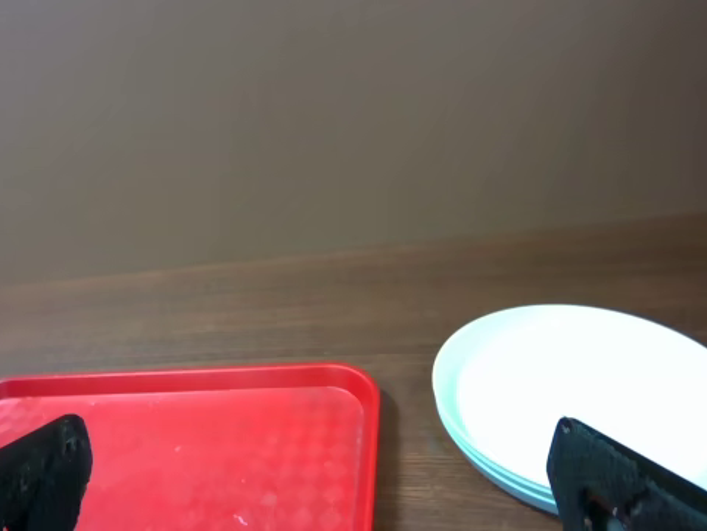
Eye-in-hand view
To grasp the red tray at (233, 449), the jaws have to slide left.
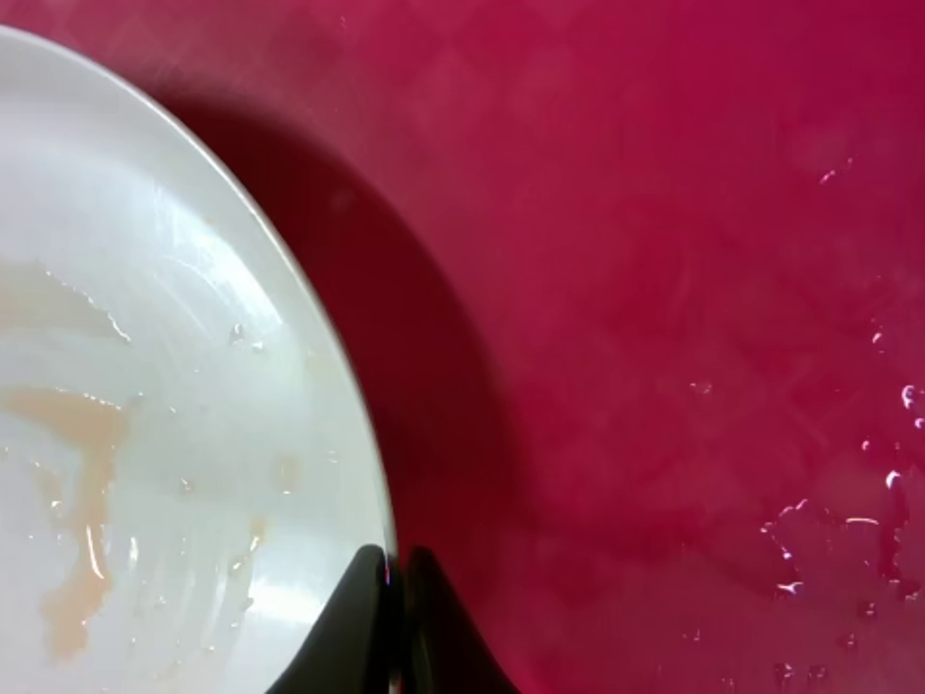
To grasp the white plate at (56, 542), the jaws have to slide left.
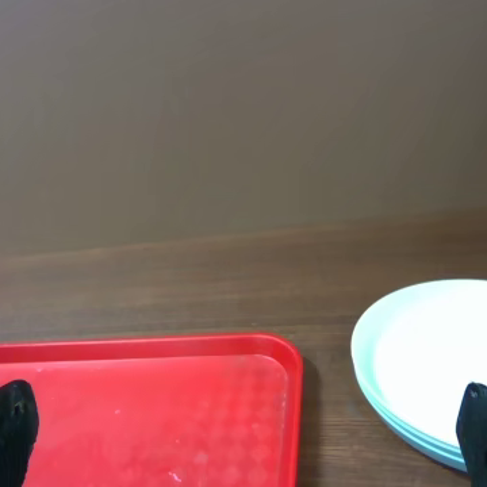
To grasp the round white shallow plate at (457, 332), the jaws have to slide right.
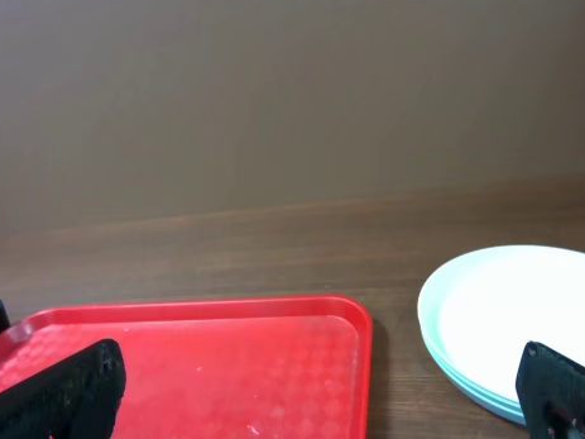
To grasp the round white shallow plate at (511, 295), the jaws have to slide right.
